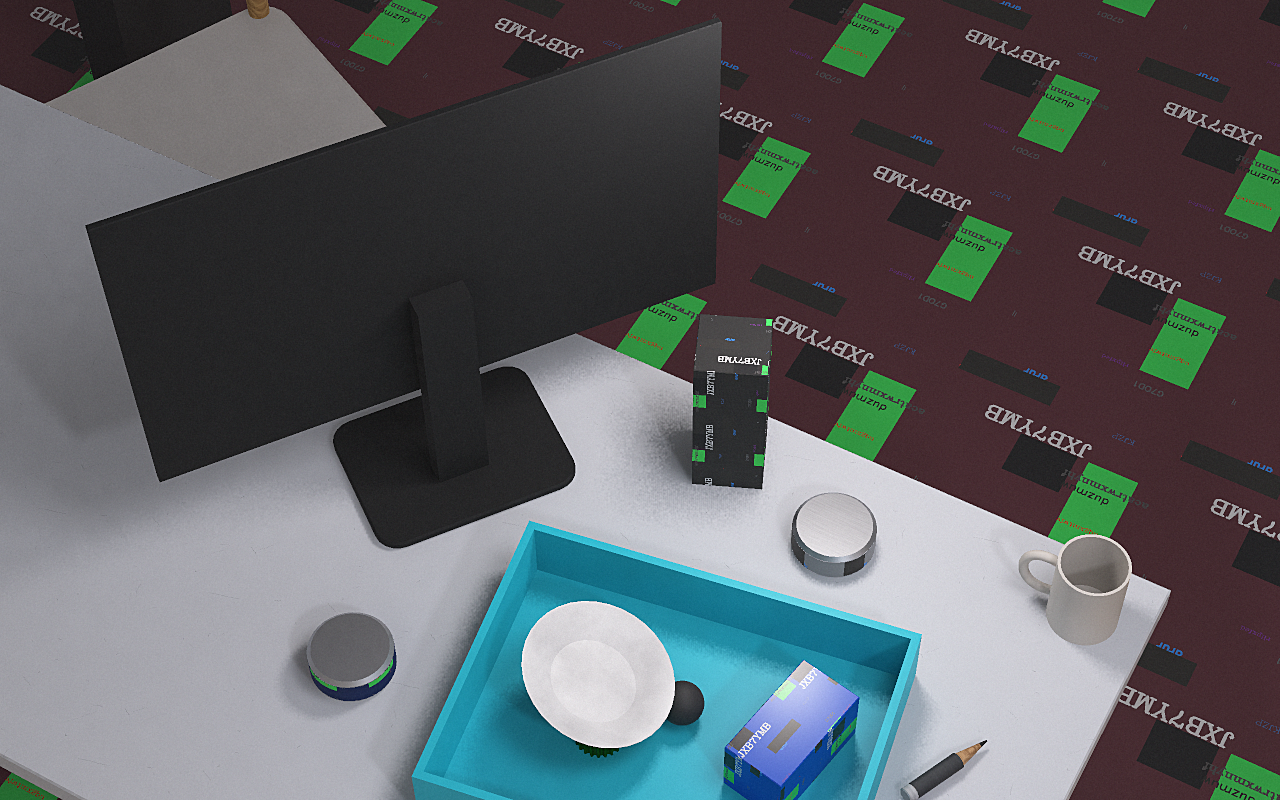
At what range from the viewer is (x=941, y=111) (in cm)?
373.9

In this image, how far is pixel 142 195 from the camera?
2767 mm

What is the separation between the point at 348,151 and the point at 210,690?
22.88 inches

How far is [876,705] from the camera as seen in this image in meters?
2.353

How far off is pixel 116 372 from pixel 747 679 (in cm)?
77.0

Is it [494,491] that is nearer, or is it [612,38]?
[494,491]

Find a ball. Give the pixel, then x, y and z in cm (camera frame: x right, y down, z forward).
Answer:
(686, 704), at (4.4, 28.9, 231.1)

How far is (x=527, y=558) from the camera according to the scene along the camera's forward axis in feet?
7.871

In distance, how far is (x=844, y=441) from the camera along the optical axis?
11.026ft

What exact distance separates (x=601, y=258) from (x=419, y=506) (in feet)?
1.072

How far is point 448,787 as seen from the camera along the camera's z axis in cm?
222.3

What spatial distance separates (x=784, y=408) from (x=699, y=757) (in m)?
1.134

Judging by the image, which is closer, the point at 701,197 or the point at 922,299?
the point at 701,197

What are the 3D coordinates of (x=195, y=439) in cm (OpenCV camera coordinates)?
(-42.5, 3.8, 233.0)

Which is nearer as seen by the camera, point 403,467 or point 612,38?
point 403,467

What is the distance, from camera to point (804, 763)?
2.246 meters

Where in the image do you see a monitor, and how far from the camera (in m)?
(422, 280), 2.299 m

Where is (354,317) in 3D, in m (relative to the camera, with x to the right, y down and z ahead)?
(-0.269, -0.078, 2.296)

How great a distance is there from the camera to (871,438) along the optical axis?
3.363 m
